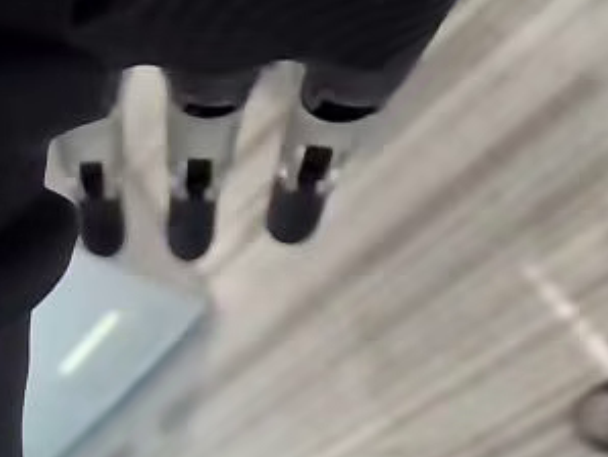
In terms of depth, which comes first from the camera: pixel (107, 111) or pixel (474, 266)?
pixel (107, 111)
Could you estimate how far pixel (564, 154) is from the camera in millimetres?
636 millimeters
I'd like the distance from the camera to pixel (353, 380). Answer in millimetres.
665 millimeters
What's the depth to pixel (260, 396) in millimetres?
711 millimeters
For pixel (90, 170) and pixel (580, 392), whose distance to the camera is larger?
pixel (580, 392)
